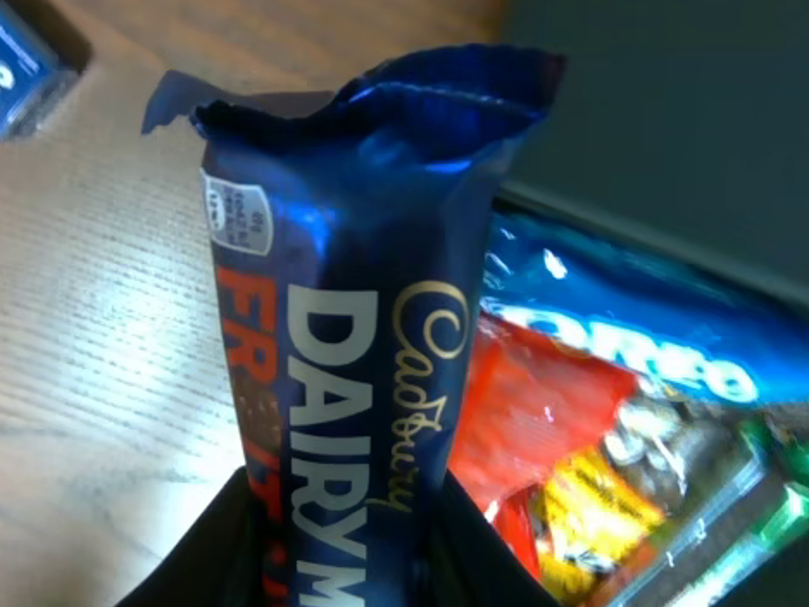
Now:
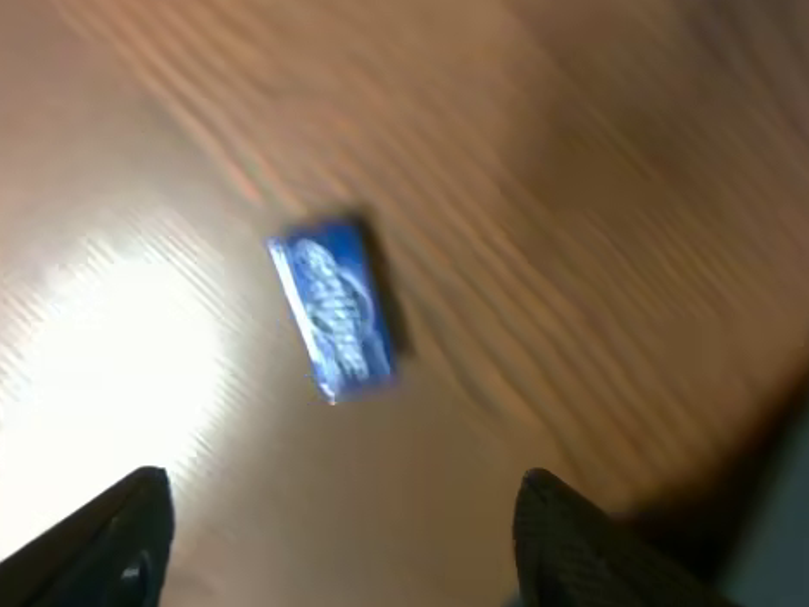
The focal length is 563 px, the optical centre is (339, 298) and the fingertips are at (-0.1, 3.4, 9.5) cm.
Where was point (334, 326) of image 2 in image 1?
out of view
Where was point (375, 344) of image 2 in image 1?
[3, 41]
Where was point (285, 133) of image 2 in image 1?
out of view
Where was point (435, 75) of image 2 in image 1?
out of view
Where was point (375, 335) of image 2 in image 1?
out of view
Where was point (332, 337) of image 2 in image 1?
out of view
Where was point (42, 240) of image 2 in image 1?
out of view
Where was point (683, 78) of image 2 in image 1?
out of view
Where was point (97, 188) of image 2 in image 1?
out of view
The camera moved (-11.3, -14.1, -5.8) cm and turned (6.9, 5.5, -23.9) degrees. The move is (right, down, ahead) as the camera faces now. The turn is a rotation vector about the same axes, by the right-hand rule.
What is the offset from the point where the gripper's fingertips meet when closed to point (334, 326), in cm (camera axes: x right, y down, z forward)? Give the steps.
Same point in image 1: out of view, so can't triangulate
Depth ≈ 25.9 cm
Right of the camera = (x − centre x) × depth ÷ focal length = (334 − 339) × 25.9 ÷ 563 = -0.2 cm
Down from the camera = (y − centre y) × depth ÷ focal length = (326 − 298) × 25.9 ÷ 563 = 1.3 cm
From the fingertips = (right, down, depth) − fingertips = (-0.2, 1.3, 25.9) − (-0.1, 3.4, 9.5) = (-0.1, -2.1, 16.4) cm
Between the fingers? no
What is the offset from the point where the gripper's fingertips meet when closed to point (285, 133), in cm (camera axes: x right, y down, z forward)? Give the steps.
Same point in image 1: out of view, so can't triangulate
Depth ≈ 26.5 cm
Right of the camera = (x − centre x) × depth ÷ focal length = (285 − 339) × 26.5 ÷ 563 = -2.5 cm
Down from the camera = (y − centre y) × depth ÷ focal length = (133 − 298) × 26.5 ÷ 563 = -7.8 cm
From the fingertips = (right, down, depth) − fingertips = (-2.5, -7.8, 26.5) − (-0.1, 3.4, 9.5) = (-2.4, -11.2, 17.0) cm
Between the fingers? no
